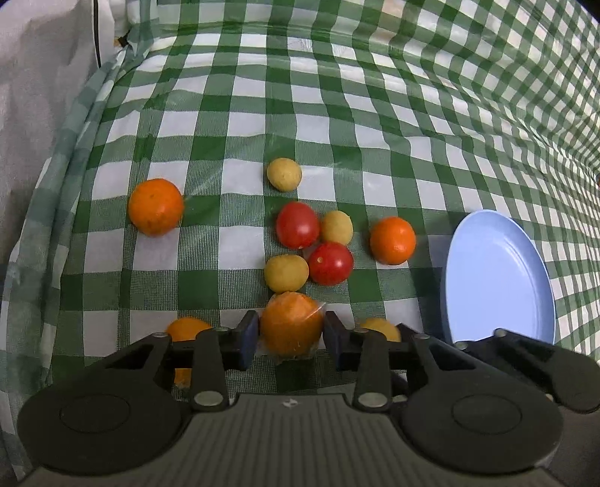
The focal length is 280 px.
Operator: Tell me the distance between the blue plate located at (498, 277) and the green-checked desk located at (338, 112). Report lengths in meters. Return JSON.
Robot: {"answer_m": 0.241}
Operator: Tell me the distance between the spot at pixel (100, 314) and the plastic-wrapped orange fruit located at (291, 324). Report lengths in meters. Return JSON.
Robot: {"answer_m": 0.128}
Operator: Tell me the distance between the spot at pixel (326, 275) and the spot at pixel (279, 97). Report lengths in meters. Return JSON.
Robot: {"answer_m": 0.185}
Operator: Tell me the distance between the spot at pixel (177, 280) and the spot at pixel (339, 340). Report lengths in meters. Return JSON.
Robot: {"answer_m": 0.116}
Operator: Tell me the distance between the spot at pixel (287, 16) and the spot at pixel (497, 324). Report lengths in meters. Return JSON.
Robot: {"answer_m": 0.442}
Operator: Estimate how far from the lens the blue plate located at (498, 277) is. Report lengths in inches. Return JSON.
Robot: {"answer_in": 9.2}
